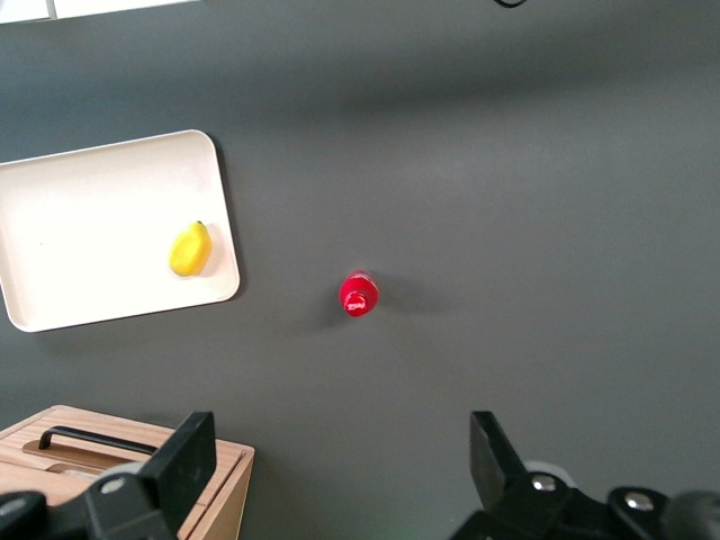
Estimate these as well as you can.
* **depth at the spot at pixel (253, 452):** 68cm
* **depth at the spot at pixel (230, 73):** 66cm
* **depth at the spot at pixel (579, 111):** 66cm
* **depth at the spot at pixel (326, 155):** 67cm
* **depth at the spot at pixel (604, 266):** 68cm
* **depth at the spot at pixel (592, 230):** 68cm
